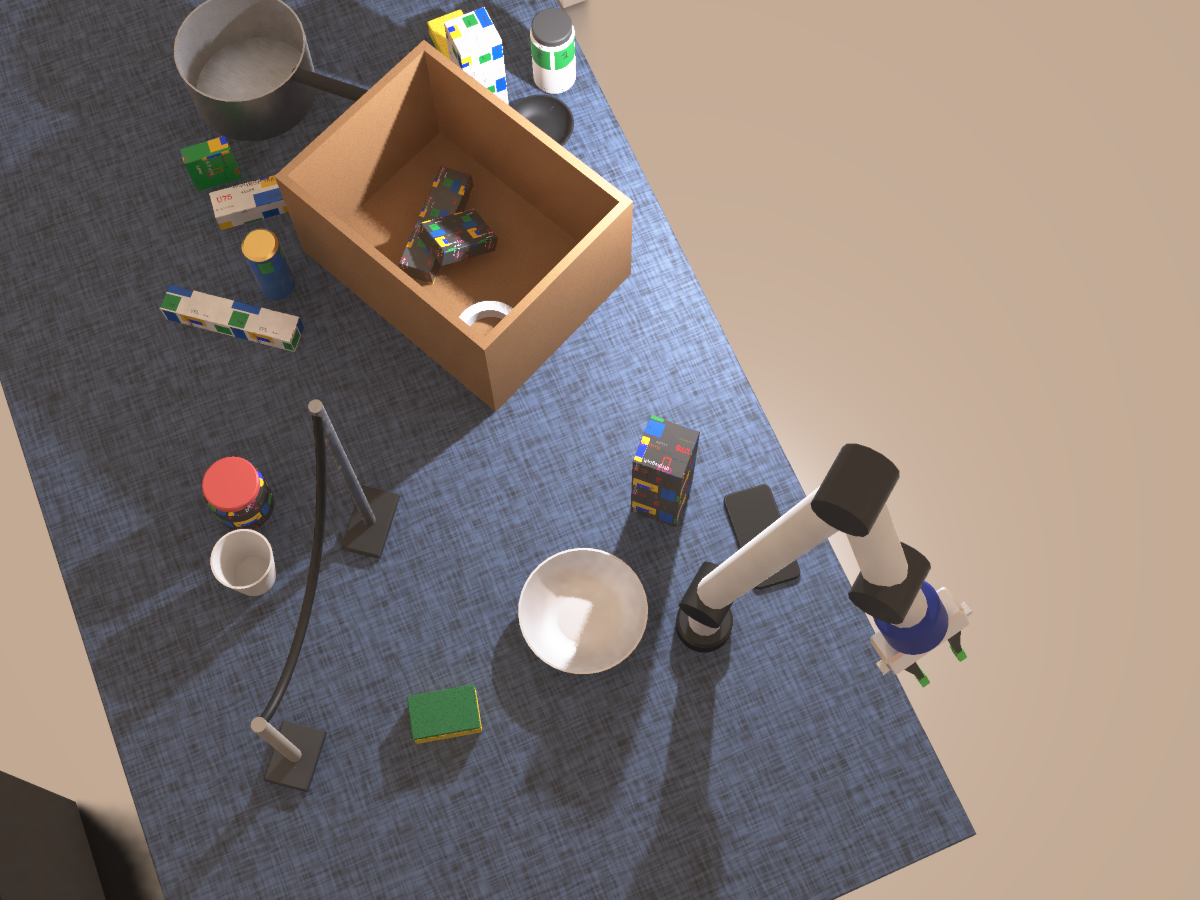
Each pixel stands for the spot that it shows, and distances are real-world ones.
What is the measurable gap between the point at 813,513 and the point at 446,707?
769 millimetres

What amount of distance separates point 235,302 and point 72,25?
606 mm

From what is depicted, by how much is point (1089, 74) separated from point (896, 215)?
595mm

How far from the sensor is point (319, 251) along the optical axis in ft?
7.456

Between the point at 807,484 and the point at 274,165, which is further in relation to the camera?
the point at 807,484

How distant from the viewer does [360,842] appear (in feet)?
6.663

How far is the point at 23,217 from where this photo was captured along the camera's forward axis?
2.362 meters

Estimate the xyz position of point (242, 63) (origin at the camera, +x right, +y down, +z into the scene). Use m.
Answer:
(-0.572, -0.618, 2.453)

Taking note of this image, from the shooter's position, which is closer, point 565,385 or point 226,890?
point 226,890

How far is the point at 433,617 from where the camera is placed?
213.7cm

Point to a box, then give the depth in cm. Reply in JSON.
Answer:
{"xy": [663, 470], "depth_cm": 199.0}

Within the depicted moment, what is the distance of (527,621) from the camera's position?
2103 mm

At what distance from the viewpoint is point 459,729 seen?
2046 mm

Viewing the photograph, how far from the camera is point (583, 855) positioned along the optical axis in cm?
202.3

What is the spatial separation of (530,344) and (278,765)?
67.1cm

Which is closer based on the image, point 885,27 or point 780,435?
point 780,435

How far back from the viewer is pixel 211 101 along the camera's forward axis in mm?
2312

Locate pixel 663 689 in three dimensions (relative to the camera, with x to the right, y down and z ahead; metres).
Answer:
(0.087, 0.328, 2.100)
